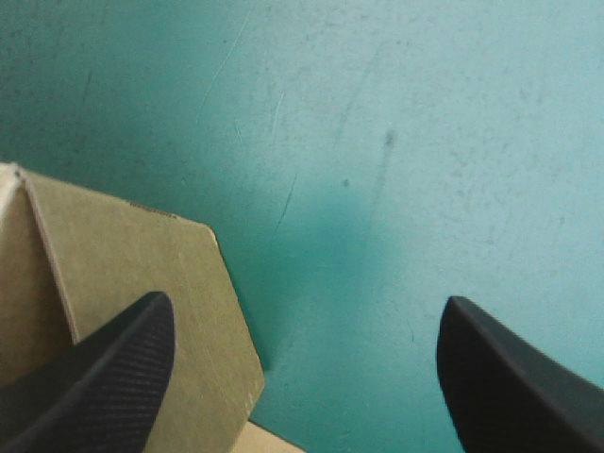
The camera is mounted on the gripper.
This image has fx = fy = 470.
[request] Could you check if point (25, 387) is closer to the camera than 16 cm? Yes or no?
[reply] Yes.
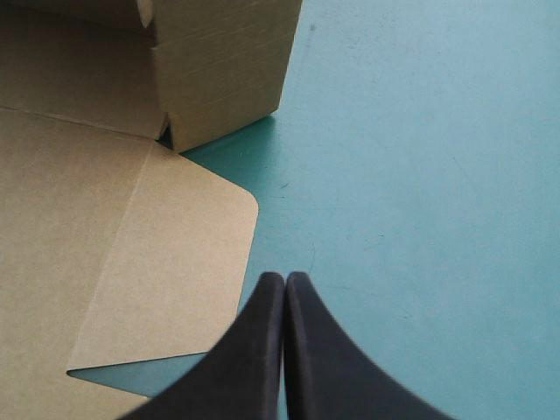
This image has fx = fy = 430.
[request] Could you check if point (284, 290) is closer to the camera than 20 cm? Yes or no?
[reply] Yes.
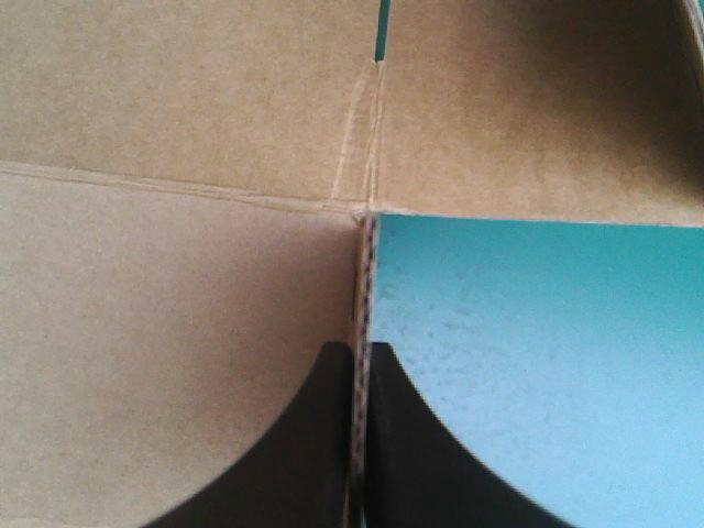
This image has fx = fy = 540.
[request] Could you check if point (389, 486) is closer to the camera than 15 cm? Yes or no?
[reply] Yes.
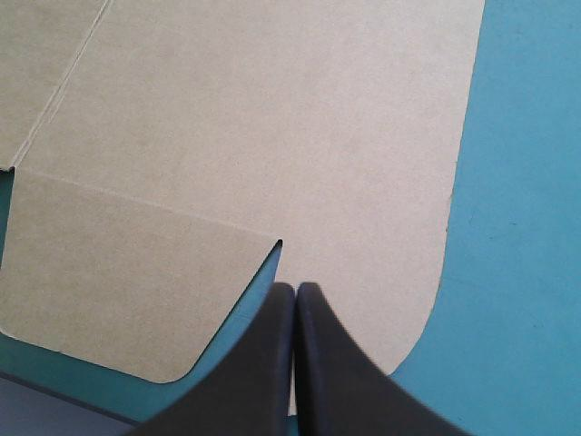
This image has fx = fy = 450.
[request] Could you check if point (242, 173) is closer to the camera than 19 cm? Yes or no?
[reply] No.
